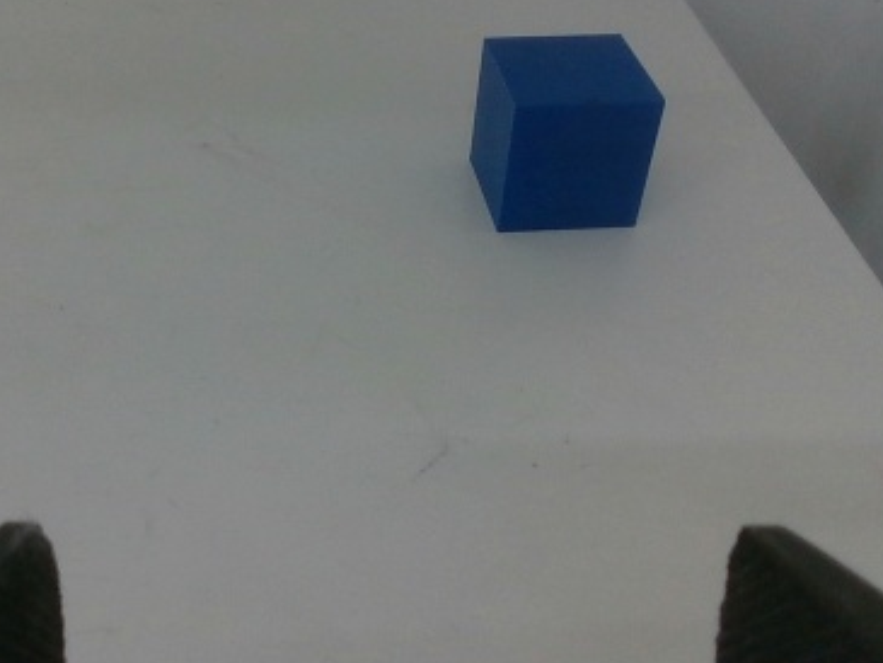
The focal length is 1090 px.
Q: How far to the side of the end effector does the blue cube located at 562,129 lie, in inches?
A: About 2.6 in right, I think.
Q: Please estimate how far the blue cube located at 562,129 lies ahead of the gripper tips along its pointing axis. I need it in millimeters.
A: 257 mm in the pointing direction.
